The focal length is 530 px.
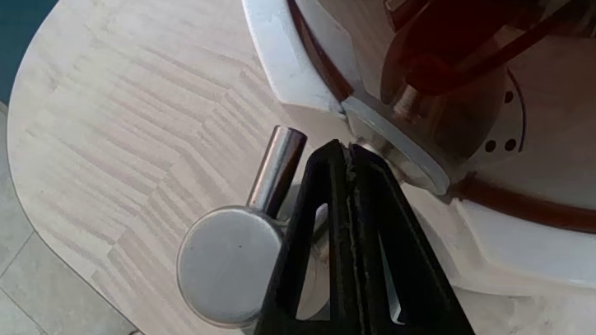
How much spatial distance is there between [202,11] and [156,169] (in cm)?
13.3

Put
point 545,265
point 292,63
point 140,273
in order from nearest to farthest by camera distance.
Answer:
point 545,265 → point 292,63 → point 140,273

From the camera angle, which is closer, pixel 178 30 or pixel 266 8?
pixel 266 8

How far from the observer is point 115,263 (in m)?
0.401

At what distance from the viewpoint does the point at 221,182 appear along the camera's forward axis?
1.297 feet

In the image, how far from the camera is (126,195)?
41.1 cm

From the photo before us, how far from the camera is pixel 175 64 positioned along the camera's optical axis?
42.7 cm

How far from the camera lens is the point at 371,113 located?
126mm

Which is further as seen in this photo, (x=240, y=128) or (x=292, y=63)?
(x=240, y=128)

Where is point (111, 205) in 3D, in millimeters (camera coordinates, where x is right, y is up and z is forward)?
(-146, -29, 412)

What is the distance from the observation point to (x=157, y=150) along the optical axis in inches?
16.29

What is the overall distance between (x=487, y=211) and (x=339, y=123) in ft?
0.144

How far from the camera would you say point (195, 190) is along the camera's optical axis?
15.70 inches

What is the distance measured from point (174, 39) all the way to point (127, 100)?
6.3cm

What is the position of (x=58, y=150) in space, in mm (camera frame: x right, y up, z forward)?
(-197, 14, 434)

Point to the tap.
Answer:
(230,275)

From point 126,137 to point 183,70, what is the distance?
7.1cm

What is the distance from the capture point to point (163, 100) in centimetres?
42.2
